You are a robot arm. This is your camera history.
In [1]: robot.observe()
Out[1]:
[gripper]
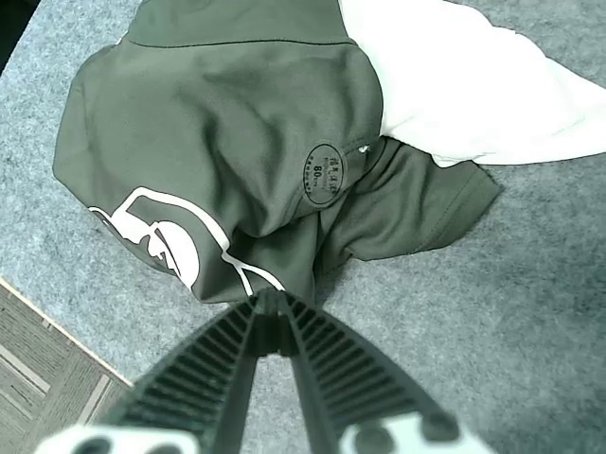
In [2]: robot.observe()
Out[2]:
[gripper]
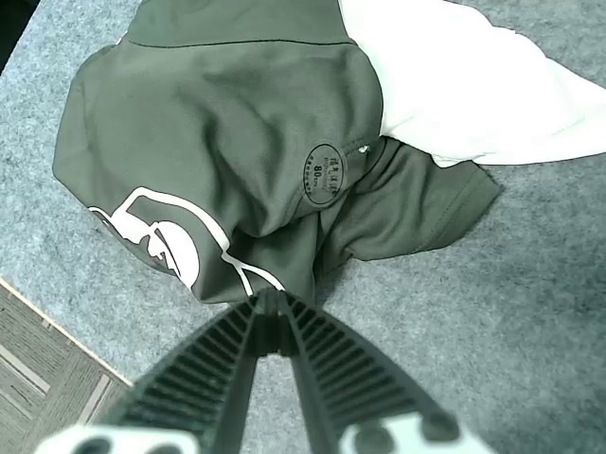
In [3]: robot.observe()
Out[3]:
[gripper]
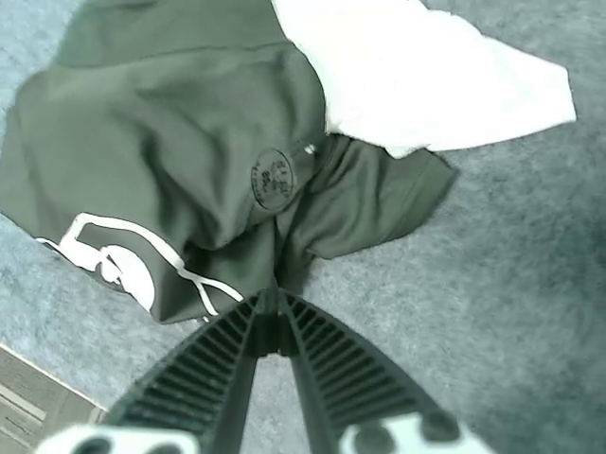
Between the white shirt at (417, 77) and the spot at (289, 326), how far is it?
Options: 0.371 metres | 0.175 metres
0.175 metres
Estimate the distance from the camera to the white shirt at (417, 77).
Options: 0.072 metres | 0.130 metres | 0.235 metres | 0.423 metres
0.235 metres
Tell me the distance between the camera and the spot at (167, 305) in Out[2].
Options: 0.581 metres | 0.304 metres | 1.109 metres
0.304 metres
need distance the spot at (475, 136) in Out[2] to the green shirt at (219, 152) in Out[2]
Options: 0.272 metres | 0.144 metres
0.144 metres
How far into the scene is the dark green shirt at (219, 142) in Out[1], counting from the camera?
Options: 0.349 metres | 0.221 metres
0.221 metres
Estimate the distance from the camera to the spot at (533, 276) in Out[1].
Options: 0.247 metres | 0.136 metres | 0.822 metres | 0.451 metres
0.247 metres
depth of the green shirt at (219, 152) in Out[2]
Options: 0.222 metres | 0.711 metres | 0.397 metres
0.222 metres
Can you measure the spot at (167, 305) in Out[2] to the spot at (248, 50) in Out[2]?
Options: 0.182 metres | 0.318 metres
0.182 metres
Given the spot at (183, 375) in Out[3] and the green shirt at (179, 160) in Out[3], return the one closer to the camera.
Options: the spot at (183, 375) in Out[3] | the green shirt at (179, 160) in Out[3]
the spot at (183, 375) in Out[3]
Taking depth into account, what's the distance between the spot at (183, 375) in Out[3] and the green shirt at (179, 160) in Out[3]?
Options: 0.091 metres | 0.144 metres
0.144 metres
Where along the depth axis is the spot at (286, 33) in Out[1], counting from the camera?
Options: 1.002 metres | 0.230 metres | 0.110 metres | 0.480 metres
0.230 metres
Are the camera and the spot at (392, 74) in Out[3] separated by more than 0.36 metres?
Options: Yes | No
No
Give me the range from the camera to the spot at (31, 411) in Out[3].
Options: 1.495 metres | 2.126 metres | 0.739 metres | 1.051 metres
1.051 metres
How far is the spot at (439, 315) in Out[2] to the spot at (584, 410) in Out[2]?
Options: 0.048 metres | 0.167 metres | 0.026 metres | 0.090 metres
0.090 metres
